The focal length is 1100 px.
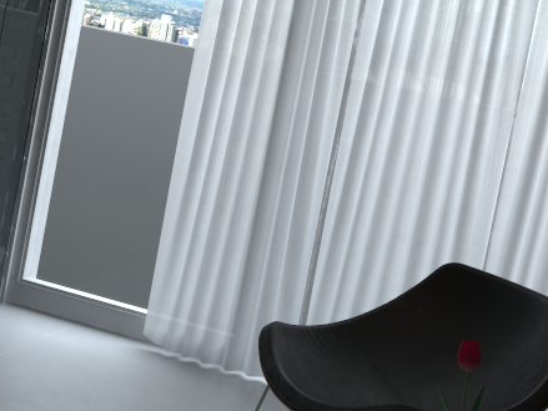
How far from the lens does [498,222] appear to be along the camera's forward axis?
3.89 metres

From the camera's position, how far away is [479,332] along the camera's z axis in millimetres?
3362

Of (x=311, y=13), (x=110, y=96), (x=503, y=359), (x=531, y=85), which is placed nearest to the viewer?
(x=503, y=359)

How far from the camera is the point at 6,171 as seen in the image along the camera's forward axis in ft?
14.4

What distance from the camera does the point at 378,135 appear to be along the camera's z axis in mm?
3982

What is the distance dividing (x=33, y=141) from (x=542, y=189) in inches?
79.8

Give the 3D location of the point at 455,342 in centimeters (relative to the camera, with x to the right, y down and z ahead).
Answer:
(55, 41, 338)

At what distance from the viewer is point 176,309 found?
427 centimetres

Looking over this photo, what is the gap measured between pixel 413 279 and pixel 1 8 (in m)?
1.81

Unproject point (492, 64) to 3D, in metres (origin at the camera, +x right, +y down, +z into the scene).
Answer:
(0.76, -0.49, 3.80)

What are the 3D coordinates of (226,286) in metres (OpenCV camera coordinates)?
(-0.18, 0.30, 4.21)

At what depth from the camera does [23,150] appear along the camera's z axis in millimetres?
4454

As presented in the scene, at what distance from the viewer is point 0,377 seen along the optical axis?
3715mm

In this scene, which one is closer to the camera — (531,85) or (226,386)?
(531,85)

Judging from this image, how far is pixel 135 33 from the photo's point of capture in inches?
172

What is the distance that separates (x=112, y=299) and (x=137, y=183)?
1.59 ft

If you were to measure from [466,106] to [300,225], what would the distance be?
75cm

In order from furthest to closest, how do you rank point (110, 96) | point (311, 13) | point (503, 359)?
point (110, 96) → point (311, 13) → point (503, 359)

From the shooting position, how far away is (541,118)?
3.75m

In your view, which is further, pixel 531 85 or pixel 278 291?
pixel 278 291

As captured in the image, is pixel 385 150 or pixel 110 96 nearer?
pixel 385 150

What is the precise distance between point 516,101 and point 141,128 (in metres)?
1.49

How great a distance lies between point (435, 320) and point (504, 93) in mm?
894
